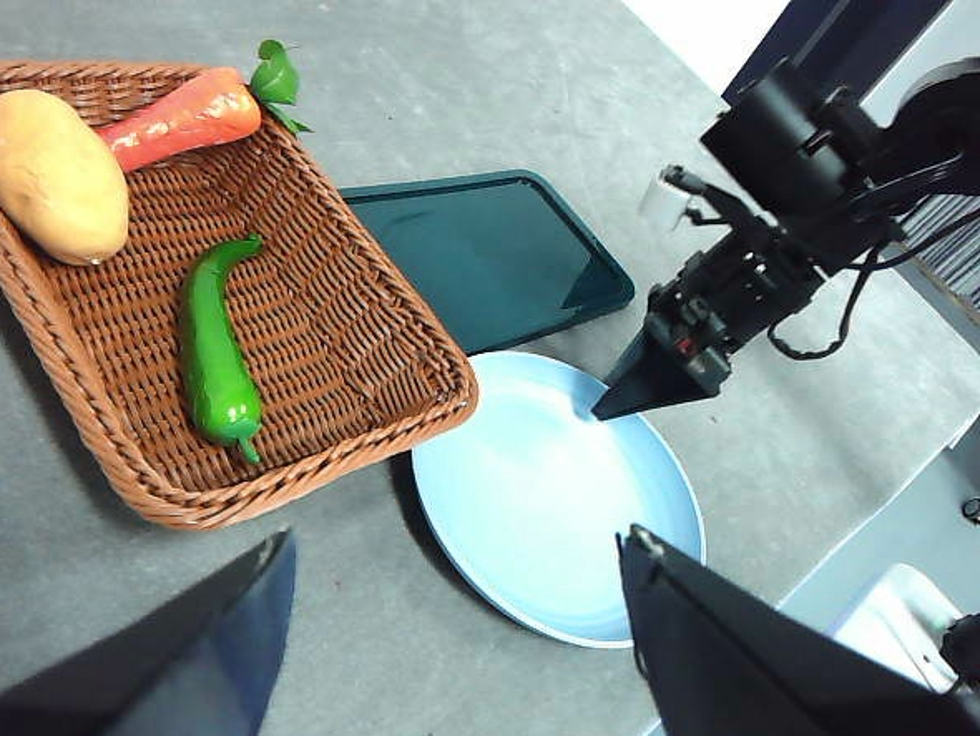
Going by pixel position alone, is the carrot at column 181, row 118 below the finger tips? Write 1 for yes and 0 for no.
0
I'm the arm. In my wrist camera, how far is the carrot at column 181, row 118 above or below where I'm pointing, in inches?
2.8 up
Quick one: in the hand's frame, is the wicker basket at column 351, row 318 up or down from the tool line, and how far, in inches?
1.5 down
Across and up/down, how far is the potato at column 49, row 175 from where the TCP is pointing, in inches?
7.7 to the left, 1.8 up
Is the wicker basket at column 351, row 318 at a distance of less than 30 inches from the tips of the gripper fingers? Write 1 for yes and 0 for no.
1
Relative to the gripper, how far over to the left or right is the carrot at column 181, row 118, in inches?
6.3 to the left
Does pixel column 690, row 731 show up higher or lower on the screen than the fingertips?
lower
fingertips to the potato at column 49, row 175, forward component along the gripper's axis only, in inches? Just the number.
10.2
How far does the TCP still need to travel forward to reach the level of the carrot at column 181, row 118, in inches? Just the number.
13.9
